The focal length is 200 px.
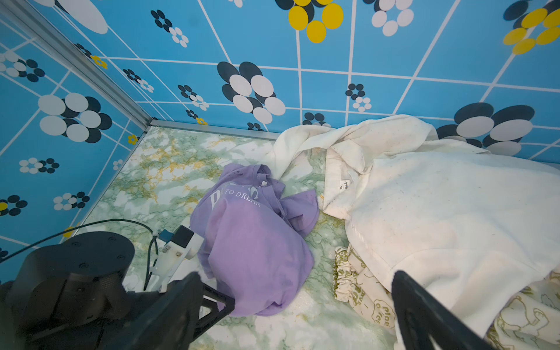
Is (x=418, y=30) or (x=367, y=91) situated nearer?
(x=418, y=30)

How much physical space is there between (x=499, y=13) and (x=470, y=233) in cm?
26.3

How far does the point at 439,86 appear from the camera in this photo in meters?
0.340

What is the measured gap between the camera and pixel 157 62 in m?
0.478

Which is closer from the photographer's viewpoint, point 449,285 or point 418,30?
point 449,285

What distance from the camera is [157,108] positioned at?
0.644 meters

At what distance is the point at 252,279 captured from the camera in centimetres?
30.3

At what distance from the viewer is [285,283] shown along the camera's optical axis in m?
0.327

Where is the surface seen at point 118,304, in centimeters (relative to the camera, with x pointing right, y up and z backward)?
(-17.9, -12.8, -19.8)

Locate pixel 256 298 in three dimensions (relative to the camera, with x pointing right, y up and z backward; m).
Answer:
(-0.060, -0.195, -0.313)

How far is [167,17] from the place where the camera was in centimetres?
37.1

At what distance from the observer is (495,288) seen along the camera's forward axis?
0.747 feet

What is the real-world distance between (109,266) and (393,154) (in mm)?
455

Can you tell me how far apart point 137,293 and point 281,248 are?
7.70 inches

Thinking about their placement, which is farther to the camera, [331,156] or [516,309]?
[331,156]

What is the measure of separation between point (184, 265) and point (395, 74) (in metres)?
0.549

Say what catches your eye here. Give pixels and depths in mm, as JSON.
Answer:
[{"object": "big cream-white cloth", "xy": [439, 211], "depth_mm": 271}]

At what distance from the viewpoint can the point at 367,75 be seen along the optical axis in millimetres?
360
